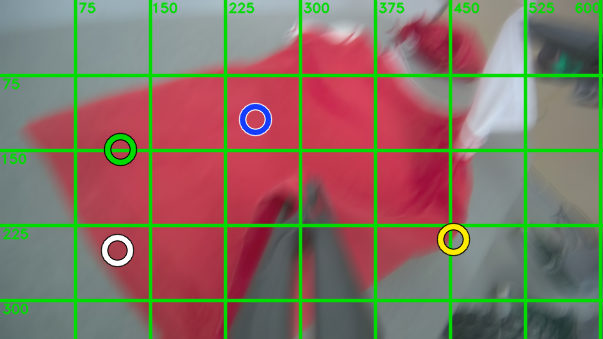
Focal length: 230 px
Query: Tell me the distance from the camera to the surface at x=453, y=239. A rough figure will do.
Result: 242 millimetres
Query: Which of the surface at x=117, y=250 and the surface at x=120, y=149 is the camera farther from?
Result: the surface at x=120, y=149
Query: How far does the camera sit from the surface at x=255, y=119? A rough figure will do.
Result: 203 millimetres
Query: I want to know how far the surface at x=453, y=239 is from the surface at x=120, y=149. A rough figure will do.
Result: 315 millimetres
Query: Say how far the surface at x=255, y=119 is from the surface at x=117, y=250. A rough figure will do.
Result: 137 millimetres
